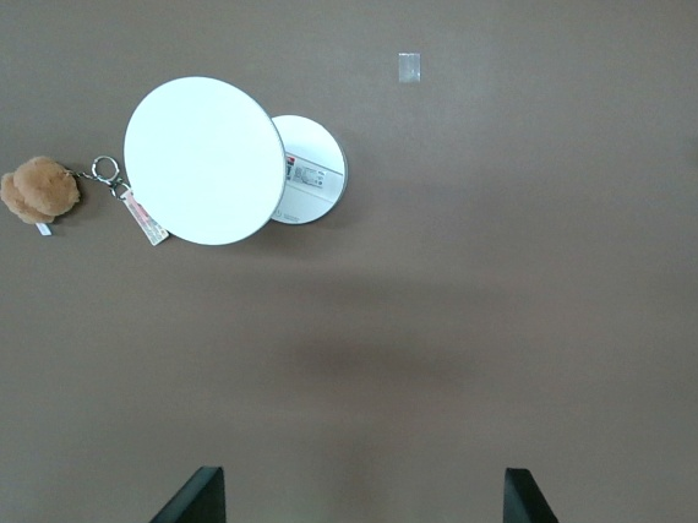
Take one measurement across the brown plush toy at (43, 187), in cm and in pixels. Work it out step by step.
Real span ~ 7.3 cm
Endpoints: (11, 209), (67, 171)
Span in pixels = sqrt((67 - 11)**2 + (209 - 171)**2) = 68 px
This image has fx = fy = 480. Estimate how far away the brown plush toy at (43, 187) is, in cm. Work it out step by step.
Depth = focal length * real span / span in pixels = 480 * 7.3 / 68 = 51.5 cm
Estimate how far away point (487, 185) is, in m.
0.565
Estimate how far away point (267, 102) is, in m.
0.537
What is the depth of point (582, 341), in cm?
61.8
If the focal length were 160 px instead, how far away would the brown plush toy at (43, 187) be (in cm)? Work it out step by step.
Depth = focal length * real span / span in pixels = 160 * 7.3 / 68 = 17.2 cm
